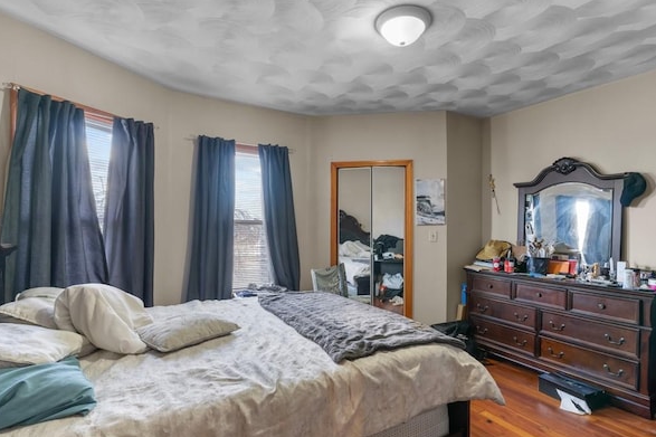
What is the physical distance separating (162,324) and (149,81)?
2.19 metres

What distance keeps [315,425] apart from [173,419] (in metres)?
0.50

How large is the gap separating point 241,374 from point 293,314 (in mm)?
802

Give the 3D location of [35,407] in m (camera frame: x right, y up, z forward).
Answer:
(-0.84, -0.54, 1.03)

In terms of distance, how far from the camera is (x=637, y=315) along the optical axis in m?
2.42

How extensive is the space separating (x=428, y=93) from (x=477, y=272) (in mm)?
1796

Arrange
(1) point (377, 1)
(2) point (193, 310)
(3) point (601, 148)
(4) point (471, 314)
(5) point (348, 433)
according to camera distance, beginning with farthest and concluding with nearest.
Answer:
1. (4) point (471, 314)
2. (3) point (601, 148)
3. (2) point (193, 310)
4. (1) point (377, 1)
5. (5) point (348, 433)

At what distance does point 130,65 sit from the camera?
2745 mm

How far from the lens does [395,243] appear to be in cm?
382

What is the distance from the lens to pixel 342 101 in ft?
11.3

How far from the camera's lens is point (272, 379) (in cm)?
134

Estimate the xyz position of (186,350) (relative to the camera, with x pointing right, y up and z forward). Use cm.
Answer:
(-66, -62, 167)

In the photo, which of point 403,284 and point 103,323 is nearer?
point 103,323

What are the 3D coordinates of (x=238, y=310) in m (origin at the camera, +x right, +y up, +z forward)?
(-0.60, -0.62, 2.42)

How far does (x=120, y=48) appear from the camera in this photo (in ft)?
8.10

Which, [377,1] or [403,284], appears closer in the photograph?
[377,1]

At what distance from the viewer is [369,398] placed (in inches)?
56.2

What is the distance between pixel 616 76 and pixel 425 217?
1.92 metres

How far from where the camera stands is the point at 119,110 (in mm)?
2802

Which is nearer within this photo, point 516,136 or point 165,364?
point 165,364

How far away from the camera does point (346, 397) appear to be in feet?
4.55

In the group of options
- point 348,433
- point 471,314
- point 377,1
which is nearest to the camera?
point 348,433

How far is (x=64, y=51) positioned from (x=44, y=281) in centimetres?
151
